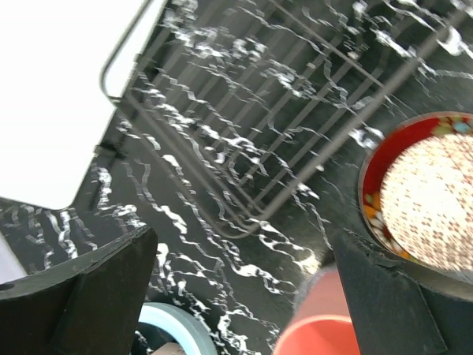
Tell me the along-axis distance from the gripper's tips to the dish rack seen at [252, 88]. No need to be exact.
28cm
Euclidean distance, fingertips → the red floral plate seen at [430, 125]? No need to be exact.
26cm
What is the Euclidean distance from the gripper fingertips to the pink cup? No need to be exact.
16cm
